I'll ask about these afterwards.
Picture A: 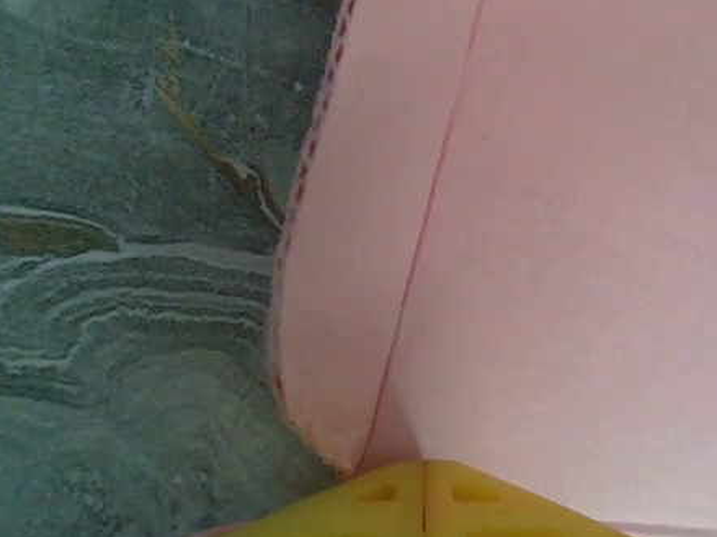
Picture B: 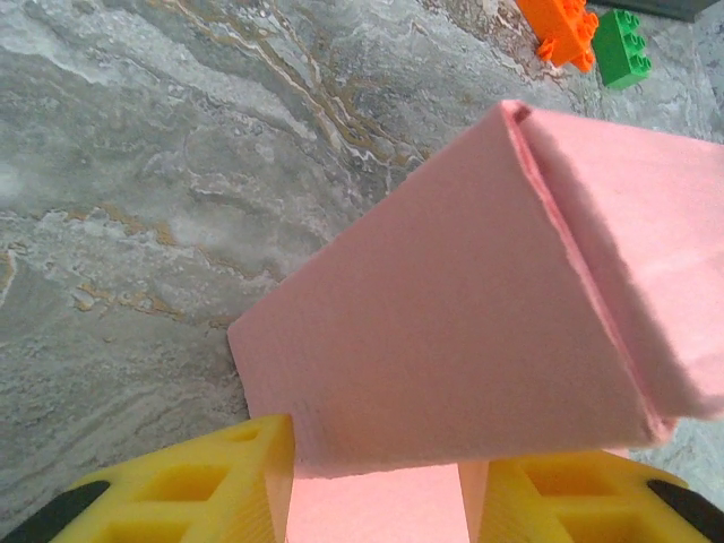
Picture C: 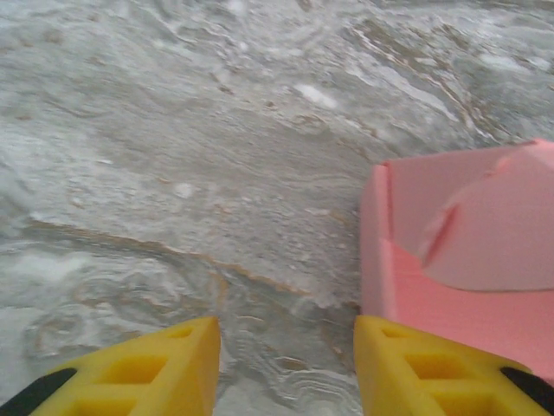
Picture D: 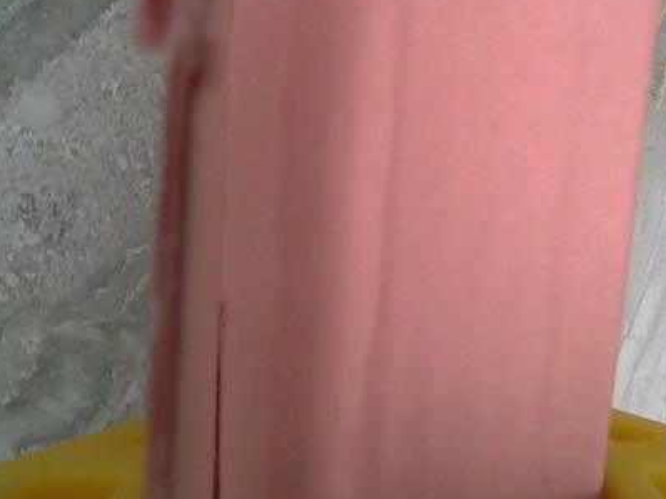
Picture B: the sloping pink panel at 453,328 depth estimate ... 61 mm
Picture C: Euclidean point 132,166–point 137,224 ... 39 mm
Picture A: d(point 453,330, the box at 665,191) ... 48 mm
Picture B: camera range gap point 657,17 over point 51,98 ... 320 mm
